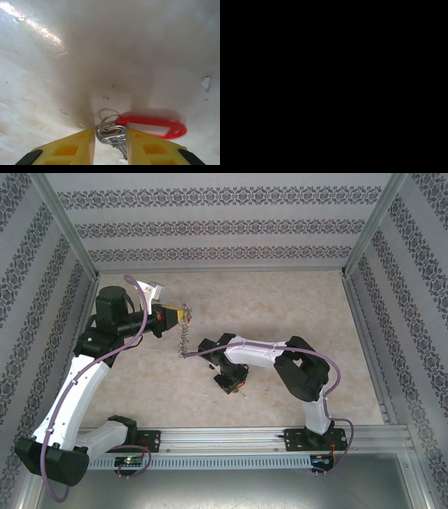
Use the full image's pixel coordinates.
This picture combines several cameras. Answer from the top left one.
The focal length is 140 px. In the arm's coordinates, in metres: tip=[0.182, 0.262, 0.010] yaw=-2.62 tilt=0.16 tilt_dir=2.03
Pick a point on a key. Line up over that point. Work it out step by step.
Key: at (110, 134)
Spot straight below the gripper: (110, 130)
Gap right in the image ≈ 0.000 m
Gap up in the image ≈ -0.004 m
Image right, in the arm's axes = (cos(yaw), sin(yaw)) = (cos(-2.62), sin(-2.62)) = (-0.867, -0.498)
Image up, in the arm's axes = (-sin(yaw), cos(yaw)) = (0.498, -0.867)
Move = gap right × image right + gap up × image up = 0.000 × (-0.867, -0.498) + (-0.004) × (0.498, -0.867) = (-0.002, 0.003) m
Target = tip + move = (0.182, 0.262) + (-0.002, 0.003) = (0.180, 0.265) m
Length of the move = √((-0.002)² + 0.003²) = 0.004 m
Lined up to begin with (within 0.02 m)? 0.004 < 0.02, so yes
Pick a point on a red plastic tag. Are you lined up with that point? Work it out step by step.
Red plastic tag: at (151, 126)
Spot straight below the gripper: (110, 130)
Gap right in the image ≈ 0.028 m
Gap up in the image ≈ 0.003 m
Image right, in the arm's axes = (cos(yaw), sin(yaw)) = (cos(-2.62), sin(-2.62)) = (-0.867, -0.498)
Image up, in the arm's axes = (-sin(yaw), cos(yaw)) = (0.498, -0.867)
Move = gap right × image right + gap up × image up = 0.028 × (-0.867, -0.498) + 0.003 × (0.498, -0.867) = (-0.023, -0.017) m
Target = tip + move = (0.182, 0.262) + (-0.023, -0.017) = (0.159, 0.245) m
Length of the move = √((-0.023)² + (-0.017)²) = 0.029 m
Lined up (within 0.02 m)? 0.029 ≥ 0.02, so no
